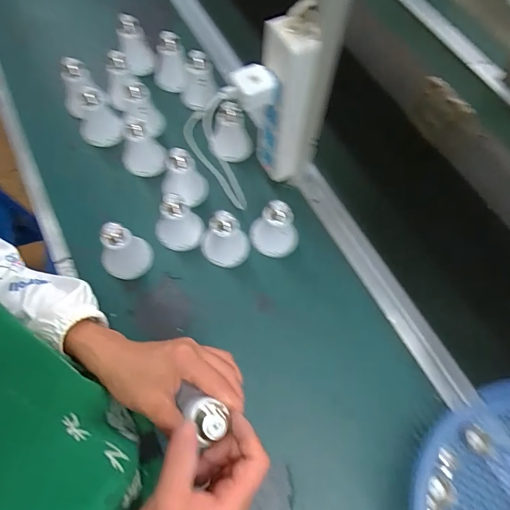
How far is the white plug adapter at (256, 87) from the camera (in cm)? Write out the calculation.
Opposite edges: (246, 65), (267, 106)
Actual size ≈ 5.4 cm
Apparent size = √((267 − 246)² + (106 − 65)²) = 46 px
Focal length ≈ 390 px
Distance = focal length × actual size ÷ apparent size = 390 × 5.4 ÷ 46 = 45.8 cm
